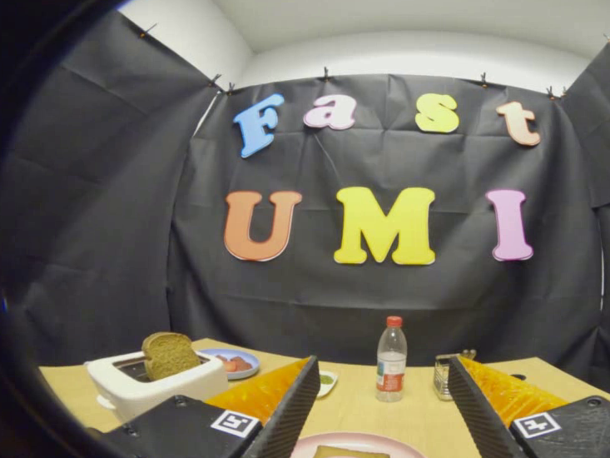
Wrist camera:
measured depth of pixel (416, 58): 115.3 centimeters
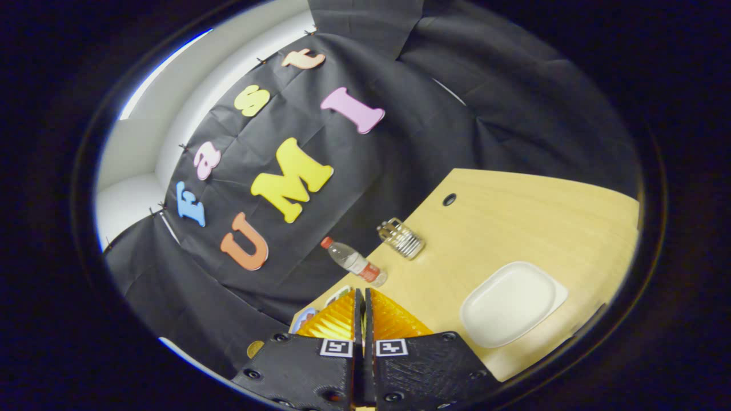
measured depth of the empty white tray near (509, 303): 17.3 centimeters
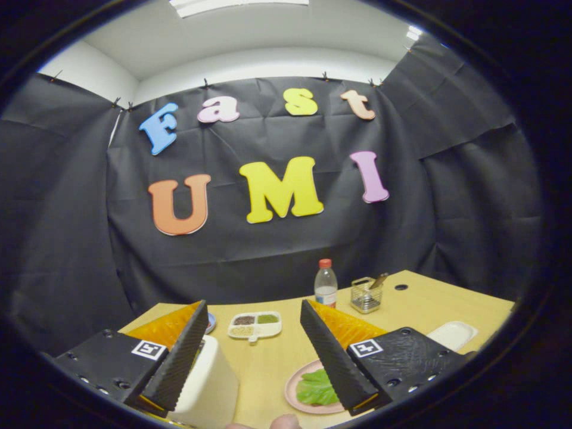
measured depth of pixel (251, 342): 39.1 centimeters
